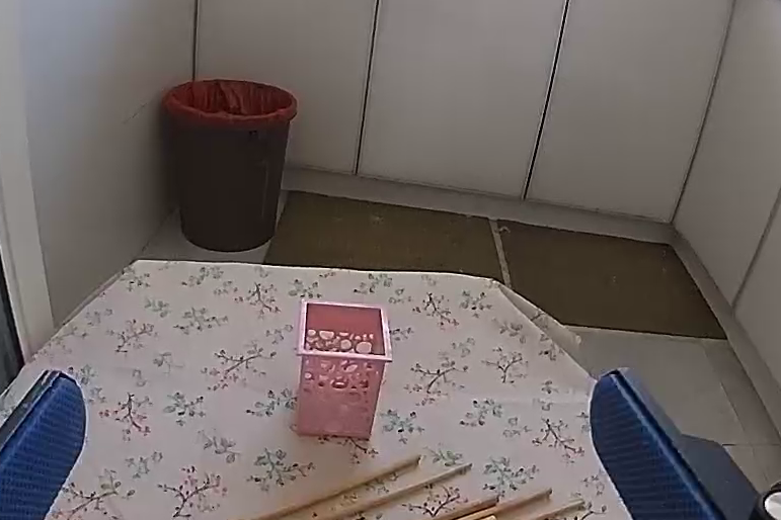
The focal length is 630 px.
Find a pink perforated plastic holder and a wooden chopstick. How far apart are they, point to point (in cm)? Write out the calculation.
Pink perforated plastic holder: at (355, 358), depth ~ 48.4 cm
Wooden chopstick: at (405, 463), depth ~ 50.3 cm
Difference across the image ~ 11.0 cm
Depth difference = 50.3 - 48.4 = 1.9 cm
Straight-line distance = sqrt(difference across the image**2 + depth difference**2) = sqrt(11.0**2 + 1.9**2) = 11.2 cm
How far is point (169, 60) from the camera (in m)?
1.21
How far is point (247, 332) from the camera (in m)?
0.64
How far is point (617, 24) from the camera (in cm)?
121.1
